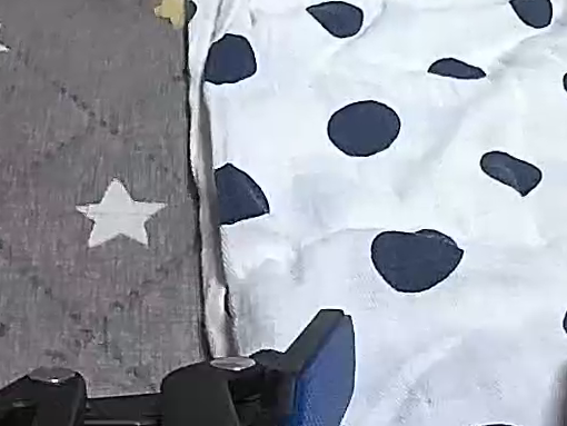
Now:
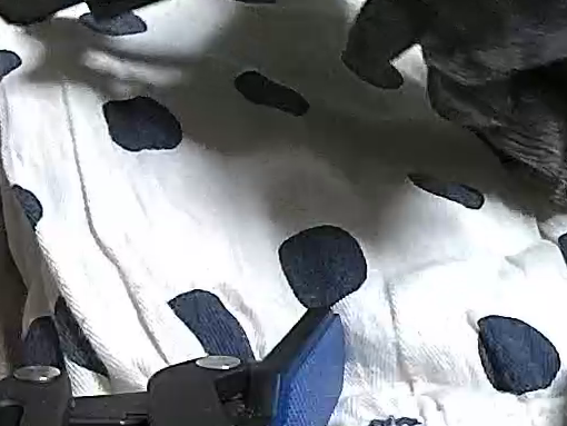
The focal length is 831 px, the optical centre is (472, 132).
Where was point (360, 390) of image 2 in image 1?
out of view
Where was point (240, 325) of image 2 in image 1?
out of view
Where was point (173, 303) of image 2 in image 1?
out of view
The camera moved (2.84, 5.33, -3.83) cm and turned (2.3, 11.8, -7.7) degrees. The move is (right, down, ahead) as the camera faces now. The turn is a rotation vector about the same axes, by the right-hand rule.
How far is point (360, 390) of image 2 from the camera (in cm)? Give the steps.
Match in image 1: out of view, so can't triangulate
Estimated depth ≈ 15.1 cm
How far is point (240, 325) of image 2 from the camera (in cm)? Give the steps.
Match in image 1: out of view, so can't triangulate
Estimated depth ≈ 15.4 cm
